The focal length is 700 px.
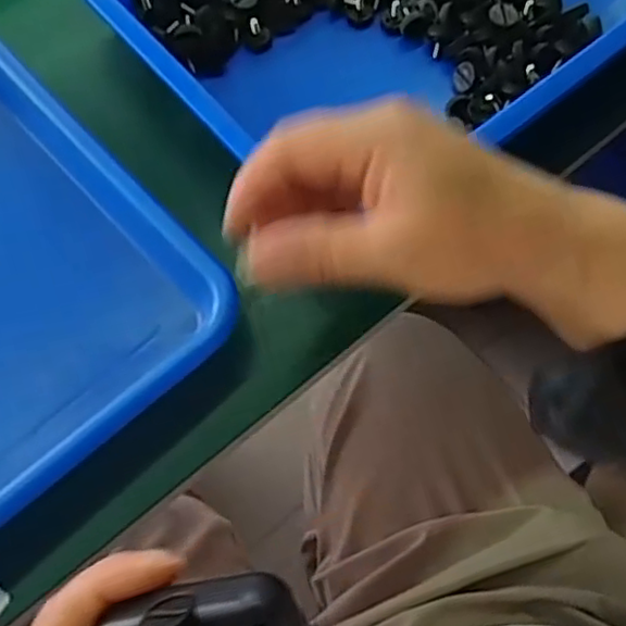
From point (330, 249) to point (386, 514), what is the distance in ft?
1.100

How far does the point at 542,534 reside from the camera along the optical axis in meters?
0.483

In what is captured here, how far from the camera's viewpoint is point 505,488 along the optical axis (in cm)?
49.7

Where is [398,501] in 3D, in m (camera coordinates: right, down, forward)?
(0.066, 0.140, 0.522)

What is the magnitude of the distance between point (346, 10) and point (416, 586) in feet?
1.243

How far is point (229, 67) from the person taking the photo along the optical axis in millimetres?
405

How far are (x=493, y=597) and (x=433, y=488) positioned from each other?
109 mm

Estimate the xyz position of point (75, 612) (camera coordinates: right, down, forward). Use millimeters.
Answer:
(-70, 90, 219)

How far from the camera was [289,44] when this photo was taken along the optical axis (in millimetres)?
415

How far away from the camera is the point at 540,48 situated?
0.389m

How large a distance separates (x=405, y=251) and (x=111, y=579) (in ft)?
0.458

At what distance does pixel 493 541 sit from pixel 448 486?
49 mm

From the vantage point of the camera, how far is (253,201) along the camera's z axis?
0.256 metres

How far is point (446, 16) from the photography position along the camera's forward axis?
0.397 metres

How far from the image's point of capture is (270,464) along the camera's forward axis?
1046 millimetres

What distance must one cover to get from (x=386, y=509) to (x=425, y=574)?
0.059 meters

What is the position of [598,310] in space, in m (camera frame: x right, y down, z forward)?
(0.103, -0.001, 0.244)

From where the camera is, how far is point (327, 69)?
1.352 ft
